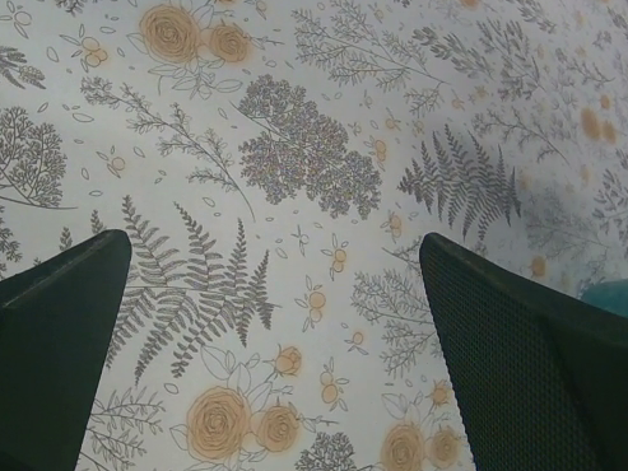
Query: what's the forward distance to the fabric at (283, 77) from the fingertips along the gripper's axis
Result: Approximately 0.204 m.
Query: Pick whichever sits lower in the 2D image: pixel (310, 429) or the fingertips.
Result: Pixel (310, 429).
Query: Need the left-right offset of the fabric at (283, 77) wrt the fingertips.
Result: 0.006 m right.
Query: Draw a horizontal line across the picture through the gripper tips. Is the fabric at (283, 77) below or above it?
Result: Above.
